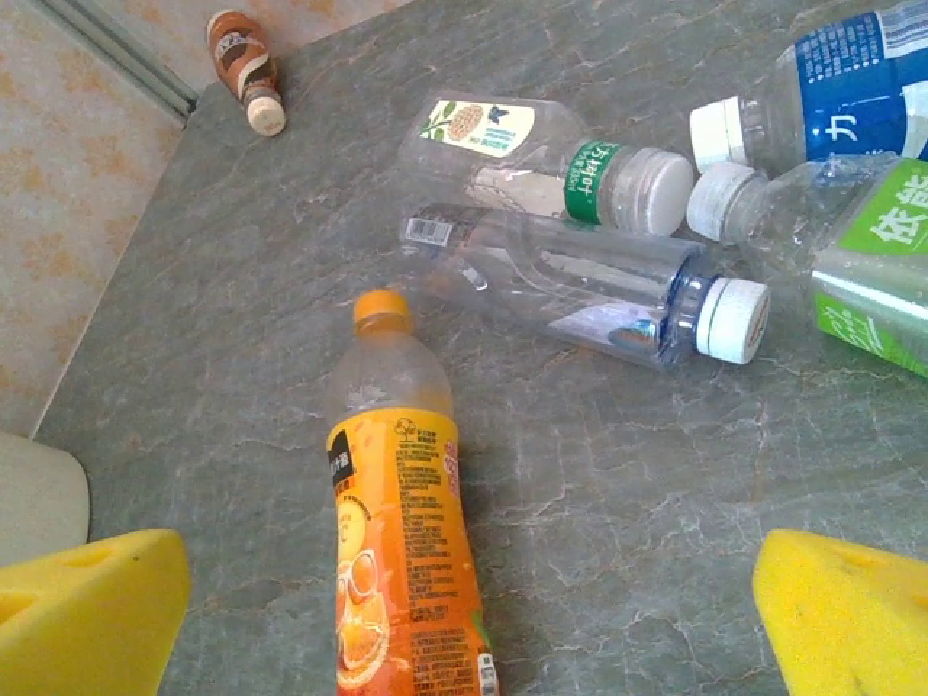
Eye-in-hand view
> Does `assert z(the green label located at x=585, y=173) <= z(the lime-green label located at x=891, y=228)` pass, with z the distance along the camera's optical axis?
no
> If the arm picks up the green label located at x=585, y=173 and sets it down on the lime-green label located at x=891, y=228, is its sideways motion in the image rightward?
yes
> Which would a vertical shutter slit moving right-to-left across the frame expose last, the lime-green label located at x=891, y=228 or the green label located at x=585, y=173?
the green label
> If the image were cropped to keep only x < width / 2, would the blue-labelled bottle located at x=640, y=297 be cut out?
yes
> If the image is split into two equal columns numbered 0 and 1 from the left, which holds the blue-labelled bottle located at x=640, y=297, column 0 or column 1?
column 1
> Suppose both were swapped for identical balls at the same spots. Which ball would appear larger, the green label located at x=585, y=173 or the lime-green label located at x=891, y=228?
the lime-green label
